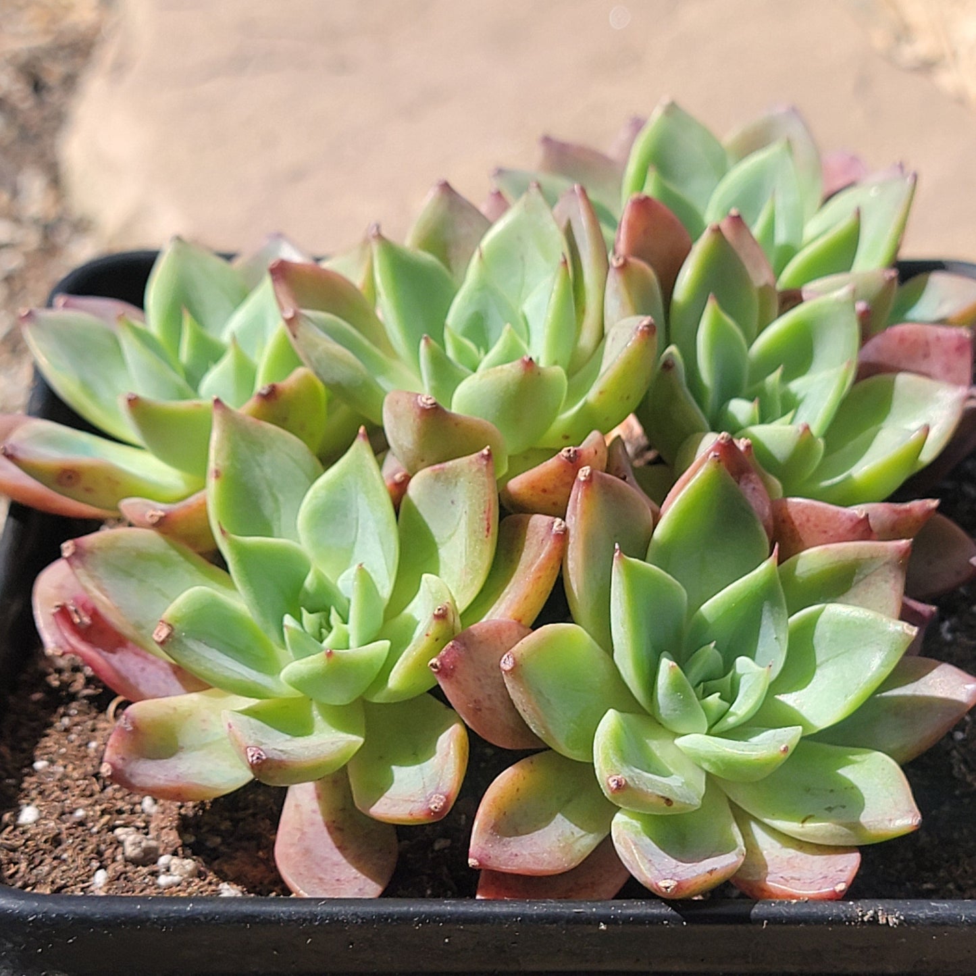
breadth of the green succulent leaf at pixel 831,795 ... 12 mm
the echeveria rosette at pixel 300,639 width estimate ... 66 mm
